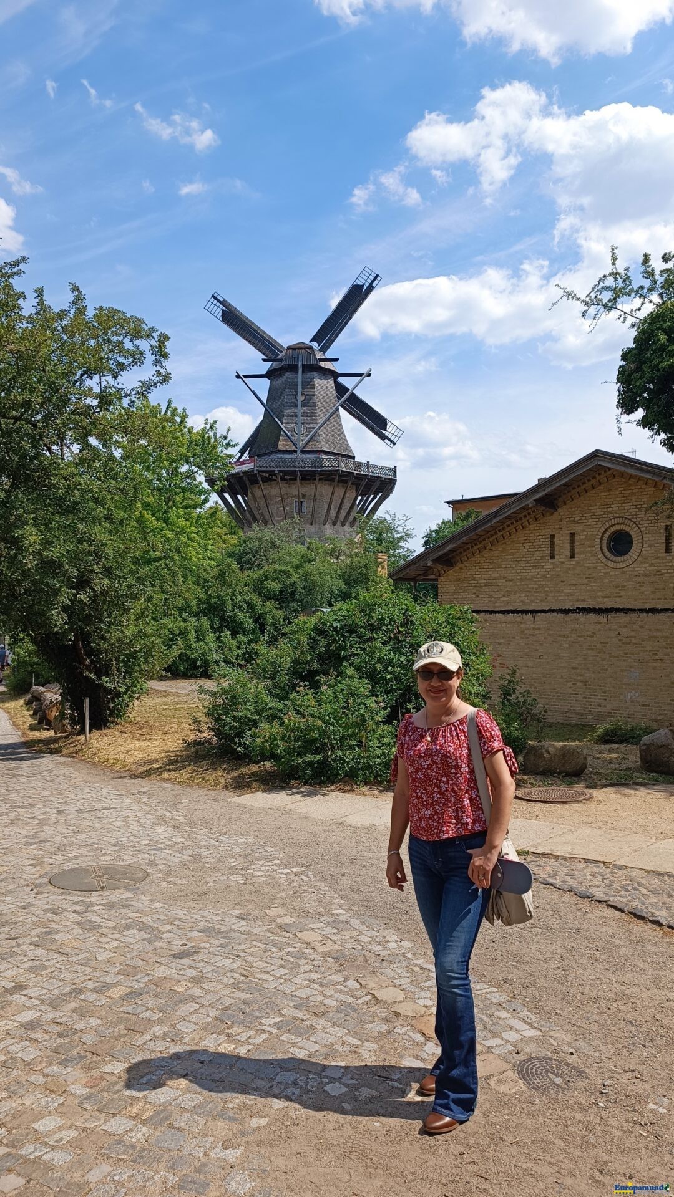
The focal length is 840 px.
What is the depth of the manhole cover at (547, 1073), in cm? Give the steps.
Endpoints: (522, 1060), (585, 1079)
Physical size: about 31.8 cm
Apparent size = sqrt((585 - 522)^2 + (1079 - 1060)^2) = 66 px
Depth = focal length * physical size / apparent size = 840 * 31.8 / 66 = 404.7 cm
